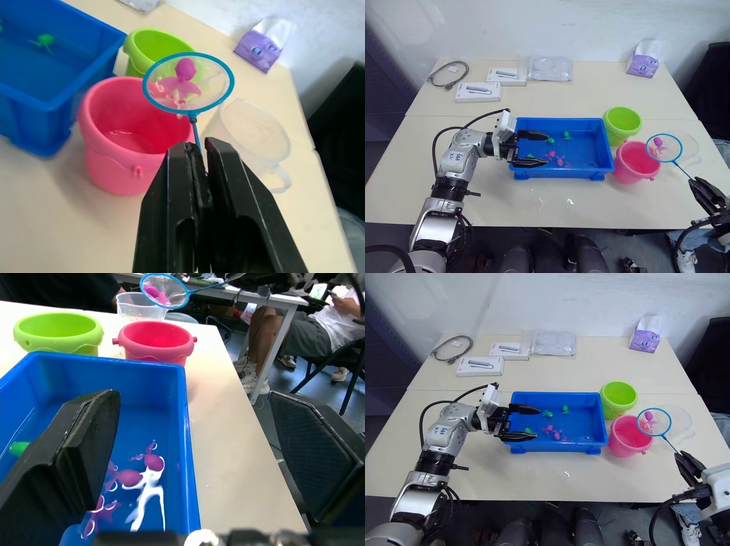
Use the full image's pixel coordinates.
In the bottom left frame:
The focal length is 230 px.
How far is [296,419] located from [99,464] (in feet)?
0.223

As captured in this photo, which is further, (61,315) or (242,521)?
(61,315)

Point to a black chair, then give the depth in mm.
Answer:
[319,443], 66 mm

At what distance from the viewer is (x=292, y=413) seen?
0.080m

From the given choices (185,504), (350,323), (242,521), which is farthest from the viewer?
(350,323)

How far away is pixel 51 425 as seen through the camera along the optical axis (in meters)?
0.062

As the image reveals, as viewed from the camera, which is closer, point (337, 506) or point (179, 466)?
point (337, 506)

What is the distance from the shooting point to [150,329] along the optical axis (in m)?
0.387

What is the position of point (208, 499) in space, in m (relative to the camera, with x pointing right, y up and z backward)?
(0.027, -0.095, -0.233)

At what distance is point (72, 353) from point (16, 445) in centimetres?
13.9

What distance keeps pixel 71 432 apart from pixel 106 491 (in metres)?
0.175

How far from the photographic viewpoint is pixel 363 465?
2.16 inches

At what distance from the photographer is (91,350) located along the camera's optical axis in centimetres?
32.3

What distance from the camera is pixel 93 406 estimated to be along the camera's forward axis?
0.230 feet

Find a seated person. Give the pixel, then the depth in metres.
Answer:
(296, 324), 1.278 metres

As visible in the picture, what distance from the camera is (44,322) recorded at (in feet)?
1.139

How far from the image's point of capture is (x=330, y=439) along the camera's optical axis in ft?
0.205

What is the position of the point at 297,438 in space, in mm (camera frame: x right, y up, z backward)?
(40, -10, -76)

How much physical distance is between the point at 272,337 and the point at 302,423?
140.8 cm
